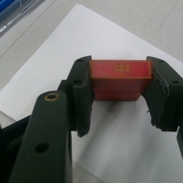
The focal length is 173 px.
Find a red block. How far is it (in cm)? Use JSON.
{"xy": [120, 79], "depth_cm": 8.1}
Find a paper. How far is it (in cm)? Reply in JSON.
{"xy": [125, 144], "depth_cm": 11.7}
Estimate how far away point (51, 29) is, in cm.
14.3
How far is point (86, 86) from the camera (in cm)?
7.3
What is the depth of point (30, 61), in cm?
13.4
